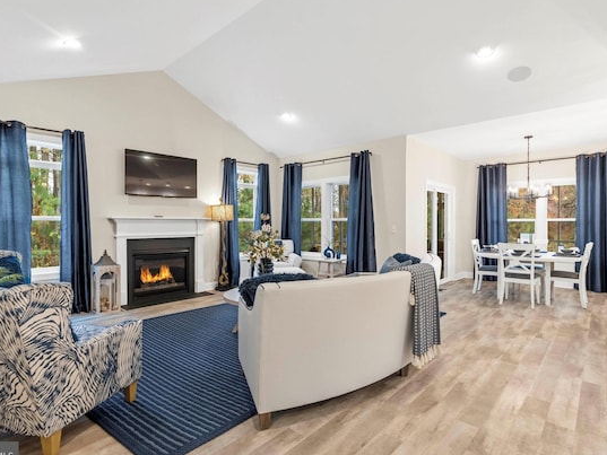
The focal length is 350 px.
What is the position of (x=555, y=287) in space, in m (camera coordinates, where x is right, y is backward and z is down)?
(4.59, -6.36, 1.09)

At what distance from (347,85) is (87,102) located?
3524 millimetres

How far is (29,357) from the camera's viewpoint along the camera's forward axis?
62.6 inches

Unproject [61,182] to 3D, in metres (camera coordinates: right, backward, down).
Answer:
(-3.18, -4.55, -0.59)

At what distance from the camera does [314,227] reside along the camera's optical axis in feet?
22.8

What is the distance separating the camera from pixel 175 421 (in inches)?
82.6

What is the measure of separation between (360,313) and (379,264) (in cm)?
362

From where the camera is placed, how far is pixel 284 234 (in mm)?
6928

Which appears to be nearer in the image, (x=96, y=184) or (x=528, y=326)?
(x=528, y=326)

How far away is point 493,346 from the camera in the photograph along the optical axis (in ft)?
11.1

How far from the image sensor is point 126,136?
5061mm

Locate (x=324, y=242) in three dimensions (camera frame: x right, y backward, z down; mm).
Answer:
(415, -6734, 285)

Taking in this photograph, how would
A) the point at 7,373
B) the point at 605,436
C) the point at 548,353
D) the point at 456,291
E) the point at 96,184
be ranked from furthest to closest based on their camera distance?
the point at 456,291 → the point at 96,184 → the point at 548,353 → the point at 605,436 → the point at 7,373

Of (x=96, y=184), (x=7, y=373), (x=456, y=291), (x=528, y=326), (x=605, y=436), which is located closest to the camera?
(x=7, y=373)

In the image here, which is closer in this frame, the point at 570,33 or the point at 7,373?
the point at 7,373

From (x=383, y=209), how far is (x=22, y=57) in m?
4.80

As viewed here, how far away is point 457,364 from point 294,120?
4.28 metres

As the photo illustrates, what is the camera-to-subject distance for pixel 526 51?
3549mm

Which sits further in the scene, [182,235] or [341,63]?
[182,235]

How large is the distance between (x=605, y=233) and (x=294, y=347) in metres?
6.35

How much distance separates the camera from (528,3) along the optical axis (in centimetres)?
311

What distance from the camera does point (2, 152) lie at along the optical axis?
4015mm

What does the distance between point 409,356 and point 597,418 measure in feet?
3.74
